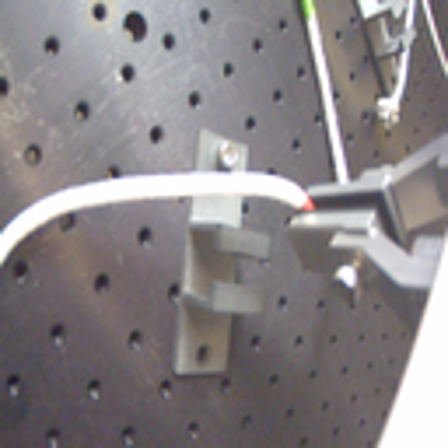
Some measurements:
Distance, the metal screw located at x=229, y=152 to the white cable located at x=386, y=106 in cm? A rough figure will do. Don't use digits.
Fifteen centimetres

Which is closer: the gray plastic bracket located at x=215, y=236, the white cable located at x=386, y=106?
The gray plastic bracket

